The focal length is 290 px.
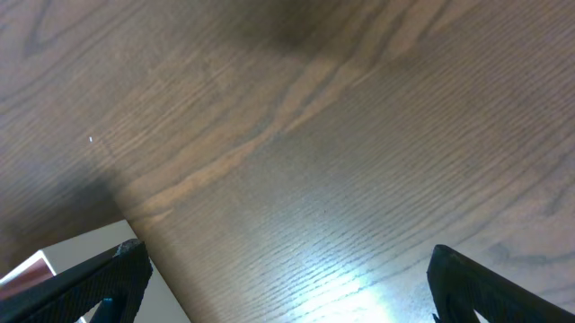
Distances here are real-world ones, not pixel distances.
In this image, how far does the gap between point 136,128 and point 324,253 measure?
0.758 ft

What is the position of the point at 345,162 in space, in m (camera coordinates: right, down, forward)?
(0.055, 0.002, 0.266)

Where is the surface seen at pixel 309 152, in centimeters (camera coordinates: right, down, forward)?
(2.3, -0.8, 27.2)

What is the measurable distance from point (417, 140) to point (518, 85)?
0.292 ft

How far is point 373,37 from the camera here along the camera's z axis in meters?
0.255

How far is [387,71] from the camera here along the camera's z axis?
0.835ft

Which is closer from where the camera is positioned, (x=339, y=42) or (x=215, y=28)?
(x=339, y=42)

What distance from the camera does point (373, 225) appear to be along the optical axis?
10.41 inches

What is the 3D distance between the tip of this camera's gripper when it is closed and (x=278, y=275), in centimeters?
20.6

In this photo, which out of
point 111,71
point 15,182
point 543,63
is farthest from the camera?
point 15,182

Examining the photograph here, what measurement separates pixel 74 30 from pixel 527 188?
46.7cm

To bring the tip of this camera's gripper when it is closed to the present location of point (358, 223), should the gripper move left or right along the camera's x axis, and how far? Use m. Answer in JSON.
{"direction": "right", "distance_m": 0.067}

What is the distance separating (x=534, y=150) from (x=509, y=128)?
2.5 cm

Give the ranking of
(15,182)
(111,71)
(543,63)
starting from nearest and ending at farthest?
(543,63) → (111,71) → (15,182)

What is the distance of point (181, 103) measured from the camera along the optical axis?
0.965 feet

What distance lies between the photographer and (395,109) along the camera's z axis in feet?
0.837

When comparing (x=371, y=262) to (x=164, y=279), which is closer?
(x=371, y=262)

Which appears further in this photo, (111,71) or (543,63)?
(111,71)

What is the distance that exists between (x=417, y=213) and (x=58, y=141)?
1.262 ft

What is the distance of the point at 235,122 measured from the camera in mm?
284

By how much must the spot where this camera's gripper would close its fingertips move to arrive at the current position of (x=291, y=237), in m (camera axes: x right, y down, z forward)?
(0.007, 0.039, 0.185)

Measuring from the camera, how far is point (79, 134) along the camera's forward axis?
32.0 cm

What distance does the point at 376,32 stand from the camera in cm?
25.4

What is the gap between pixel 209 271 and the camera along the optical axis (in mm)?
299

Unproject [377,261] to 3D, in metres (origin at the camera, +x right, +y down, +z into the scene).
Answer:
(0.085, 0.093, 0.266)

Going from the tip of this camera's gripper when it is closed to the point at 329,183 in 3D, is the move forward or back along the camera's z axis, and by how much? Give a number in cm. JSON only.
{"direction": "forward", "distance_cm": 17.5}

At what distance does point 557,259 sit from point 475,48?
186 millimetres
